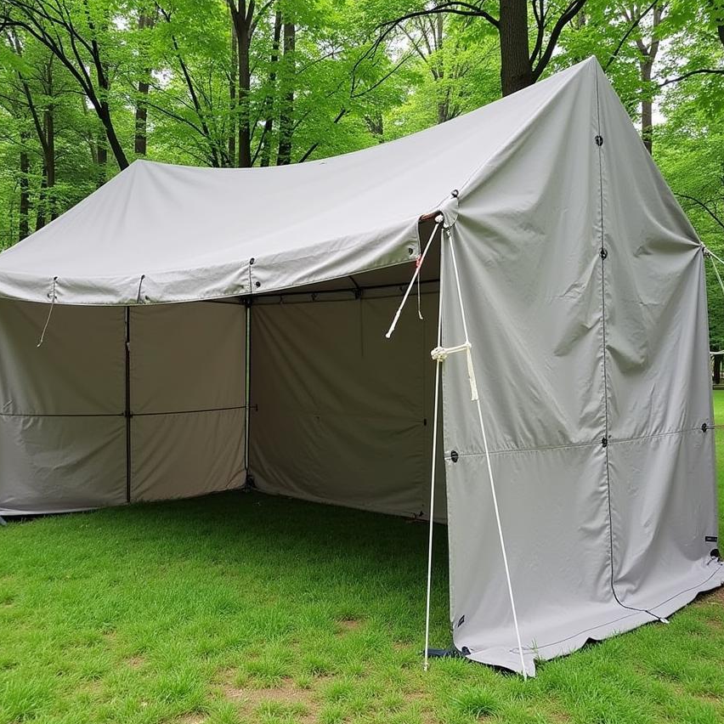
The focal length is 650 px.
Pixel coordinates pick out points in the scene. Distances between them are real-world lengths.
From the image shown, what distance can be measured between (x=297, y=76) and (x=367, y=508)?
6.78 metres

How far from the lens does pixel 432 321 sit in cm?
552

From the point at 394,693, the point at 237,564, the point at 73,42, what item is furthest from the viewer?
the point at 73,42

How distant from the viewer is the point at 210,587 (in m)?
3.77

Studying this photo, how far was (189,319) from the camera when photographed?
6.41 meters

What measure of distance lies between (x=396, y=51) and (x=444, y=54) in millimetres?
1089

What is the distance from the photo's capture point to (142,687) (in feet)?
8.51

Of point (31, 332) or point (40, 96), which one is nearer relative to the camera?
point (31, 332)

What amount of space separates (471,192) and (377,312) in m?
2.91

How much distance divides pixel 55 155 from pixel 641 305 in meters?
14.3

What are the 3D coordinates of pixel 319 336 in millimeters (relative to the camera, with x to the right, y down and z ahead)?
(-418, -244, 6325)

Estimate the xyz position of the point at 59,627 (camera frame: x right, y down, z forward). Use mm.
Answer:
(-1475, 1295, 3185)

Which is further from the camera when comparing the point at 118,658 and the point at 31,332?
the point at 31,332

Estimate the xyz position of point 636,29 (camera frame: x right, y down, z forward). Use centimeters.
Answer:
(345, -418, 823)

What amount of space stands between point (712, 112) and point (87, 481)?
26.3 feet

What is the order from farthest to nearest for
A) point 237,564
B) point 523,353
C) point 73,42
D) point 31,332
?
point 73,42, point 31,332, point 237,564, point 523,353

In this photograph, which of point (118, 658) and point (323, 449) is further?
point (323, 449)

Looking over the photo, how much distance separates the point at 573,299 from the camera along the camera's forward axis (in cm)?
337

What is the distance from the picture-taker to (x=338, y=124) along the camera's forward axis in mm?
10305

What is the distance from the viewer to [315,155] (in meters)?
10.6

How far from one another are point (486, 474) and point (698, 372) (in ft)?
6.56

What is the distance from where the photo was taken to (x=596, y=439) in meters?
3.41

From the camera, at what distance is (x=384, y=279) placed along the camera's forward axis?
565 centimetres
